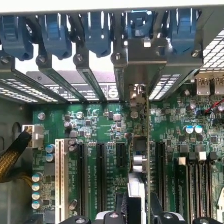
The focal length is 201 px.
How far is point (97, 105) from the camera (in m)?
0.22
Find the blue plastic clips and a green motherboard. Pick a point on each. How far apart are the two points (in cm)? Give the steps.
Blue plastic clips: pixel (97, 30), depth ≈ 9.2 cm
Green motherboard: pixel (106, 127), depth ≈ 21.5 cm
Offset in the image plane ≈ 4.7 cm
Depth offset = 21.5 - 9.2 = 12.3 cm
Distance = sqrt(offset in the image plane^2 + depth offset^2) = sqrt(4.7^2 + 12.3^2) = 13.2 cm
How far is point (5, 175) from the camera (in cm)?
15.1
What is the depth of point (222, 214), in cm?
20.4
